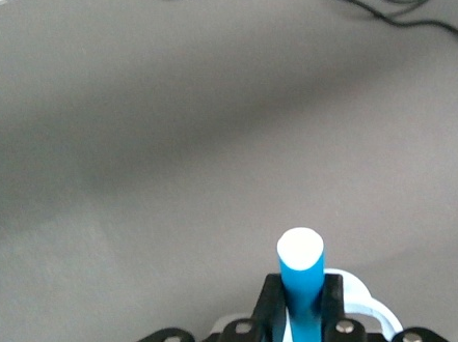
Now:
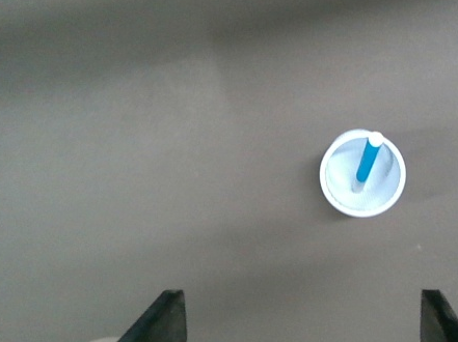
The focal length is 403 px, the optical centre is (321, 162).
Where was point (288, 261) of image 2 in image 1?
out of view
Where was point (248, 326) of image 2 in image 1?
out of view
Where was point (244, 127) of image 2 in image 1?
[154, 303]
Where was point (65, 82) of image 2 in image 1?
out of view
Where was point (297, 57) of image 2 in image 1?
[216, 189]
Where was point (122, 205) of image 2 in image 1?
out of view
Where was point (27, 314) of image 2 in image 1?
out of view
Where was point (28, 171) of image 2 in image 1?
out of view
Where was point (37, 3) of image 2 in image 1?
out of view
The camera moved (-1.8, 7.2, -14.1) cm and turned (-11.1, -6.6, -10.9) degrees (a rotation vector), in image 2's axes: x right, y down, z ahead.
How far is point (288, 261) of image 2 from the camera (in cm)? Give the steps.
In image 1: out of view, so can't triangulate
Depth ≈ 54.4 cm
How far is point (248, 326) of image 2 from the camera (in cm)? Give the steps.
In image 1: out of view, so can't triangulate
Depth ≈ 55.8 cm
